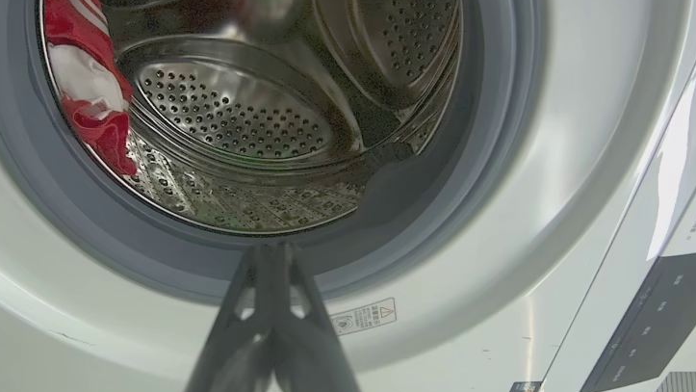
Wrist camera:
Q1. What depth would a depth sensor at the camera report for point (322,161)? (in inches)
A1. 29.6

Q2. Tell me: point (667,286) or point (299,160), which is nearer the camera?
A2. point (667,286)

Q3. Of point (346,297) and point (274,78), which lies nearer to the camera?
A3. point (346,297)

Q4. Range to point (203,20)? (in inches)
A4. 24.6

